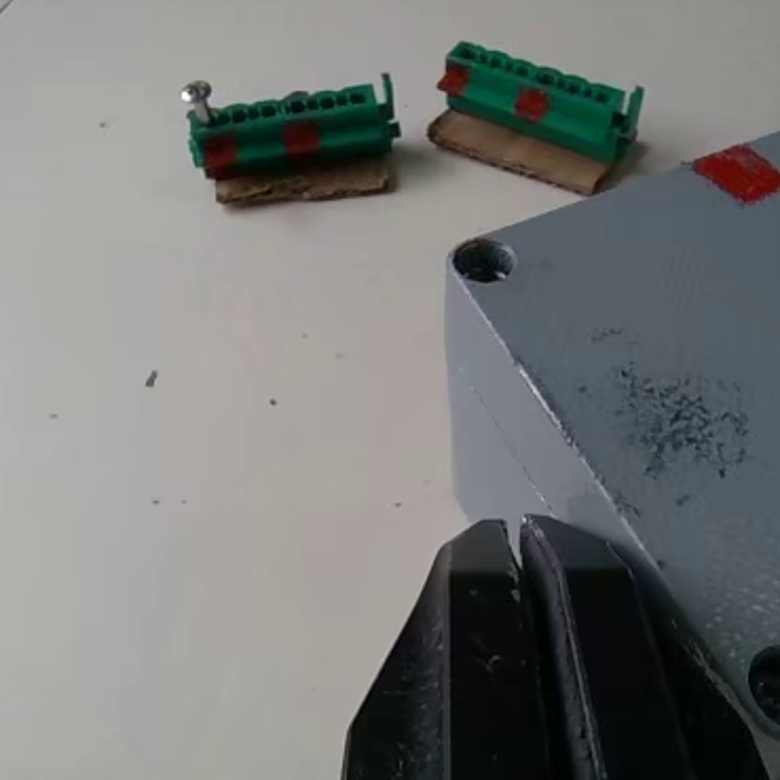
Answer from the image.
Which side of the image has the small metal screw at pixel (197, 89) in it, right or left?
Left.
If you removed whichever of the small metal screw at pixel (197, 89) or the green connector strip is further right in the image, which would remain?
The small metal screw.
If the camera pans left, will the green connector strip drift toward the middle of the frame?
No.
